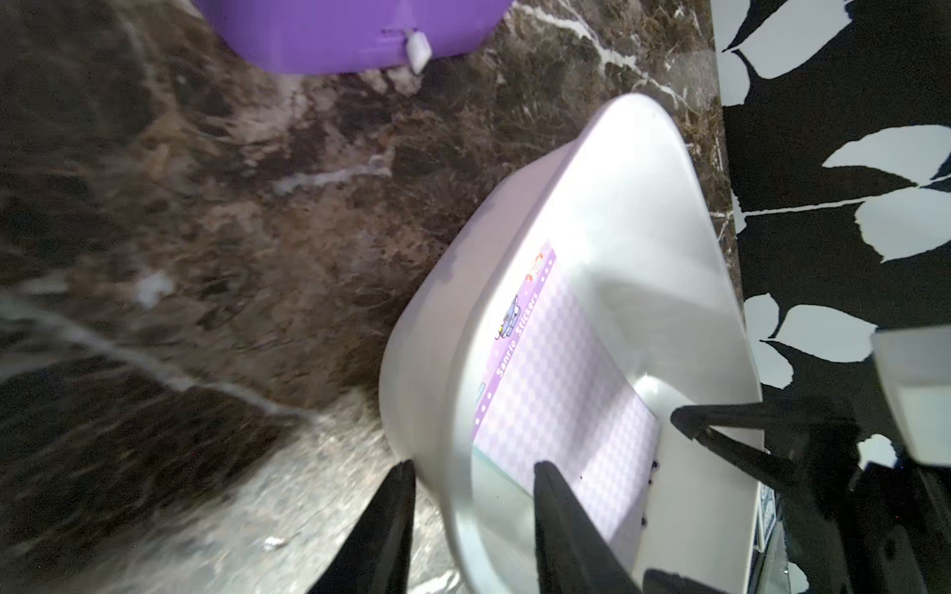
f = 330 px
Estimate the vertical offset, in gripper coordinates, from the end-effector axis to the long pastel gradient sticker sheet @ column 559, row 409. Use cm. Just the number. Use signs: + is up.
-5.1
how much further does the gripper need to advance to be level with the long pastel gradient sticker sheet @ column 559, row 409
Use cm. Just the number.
7.4
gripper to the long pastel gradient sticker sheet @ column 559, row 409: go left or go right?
right
